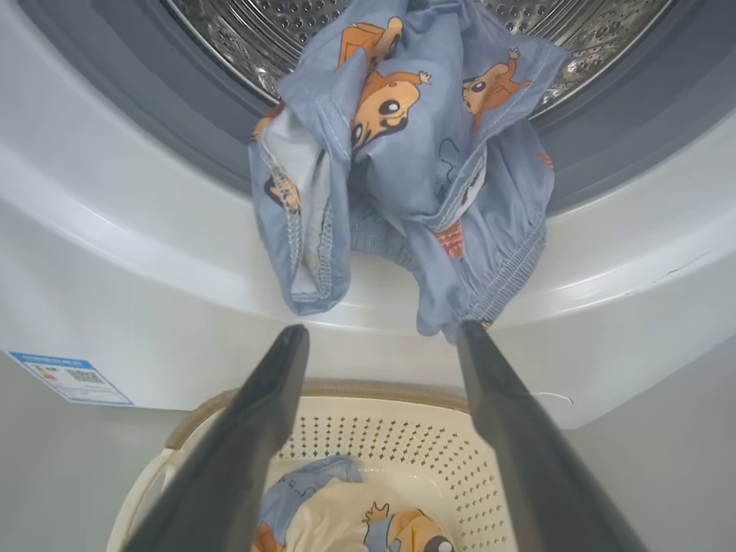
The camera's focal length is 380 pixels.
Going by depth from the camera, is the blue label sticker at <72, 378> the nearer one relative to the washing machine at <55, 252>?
No.
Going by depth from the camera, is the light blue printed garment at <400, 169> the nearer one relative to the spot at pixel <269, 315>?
Yes.
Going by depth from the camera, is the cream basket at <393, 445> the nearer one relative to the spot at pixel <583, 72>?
No.
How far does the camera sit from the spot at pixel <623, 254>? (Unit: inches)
About 8.7 inches.
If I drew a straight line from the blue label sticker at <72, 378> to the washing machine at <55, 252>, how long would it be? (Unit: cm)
About 19.2 centimeters.
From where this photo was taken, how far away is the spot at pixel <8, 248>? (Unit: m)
About 0.215 meters.
